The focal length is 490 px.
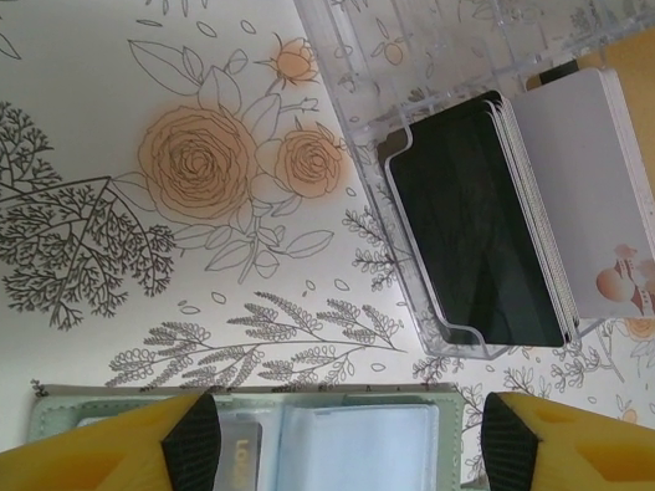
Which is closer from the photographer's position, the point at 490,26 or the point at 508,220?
the point at 508,220

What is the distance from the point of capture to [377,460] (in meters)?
0.189

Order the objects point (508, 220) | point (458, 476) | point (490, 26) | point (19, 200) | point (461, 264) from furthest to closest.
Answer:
1. point (490, 26)
2. point (458, 476)
3. point (461, 264)
4. point (508, 220)
5. point (19, 200)

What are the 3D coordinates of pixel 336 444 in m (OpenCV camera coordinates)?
(0.003, 0.075, 0.182)

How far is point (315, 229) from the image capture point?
18.5cm

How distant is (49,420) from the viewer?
0.144 m

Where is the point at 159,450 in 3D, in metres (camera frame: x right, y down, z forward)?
(-0.024, 0.029, 0.069)

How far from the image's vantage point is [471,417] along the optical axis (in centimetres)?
21.6

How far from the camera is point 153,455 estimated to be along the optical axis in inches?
2.66

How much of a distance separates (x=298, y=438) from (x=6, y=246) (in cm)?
11.0

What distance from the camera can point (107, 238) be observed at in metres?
0.153

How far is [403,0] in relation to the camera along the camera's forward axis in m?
0.209

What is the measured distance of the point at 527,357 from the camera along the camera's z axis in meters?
0.233

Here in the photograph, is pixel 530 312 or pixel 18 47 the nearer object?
pixel 18 47

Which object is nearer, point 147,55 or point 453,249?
point 147,55

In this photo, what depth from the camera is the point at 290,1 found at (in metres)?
0.185

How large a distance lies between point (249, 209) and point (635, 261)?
0.134 meters

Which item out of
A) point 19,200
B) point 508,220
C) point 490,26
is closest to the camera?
point 19,200

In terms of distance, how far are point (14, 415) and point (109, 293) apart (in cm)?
4.2

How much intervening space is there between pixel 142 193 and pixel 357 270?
0.276 ft

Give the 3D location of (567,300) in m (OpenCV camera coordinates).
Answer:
(0.084, 0.019, 0.166)

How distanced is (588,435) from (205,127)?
0.475 ft

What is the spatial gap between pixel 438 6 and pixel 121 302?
18.4cm
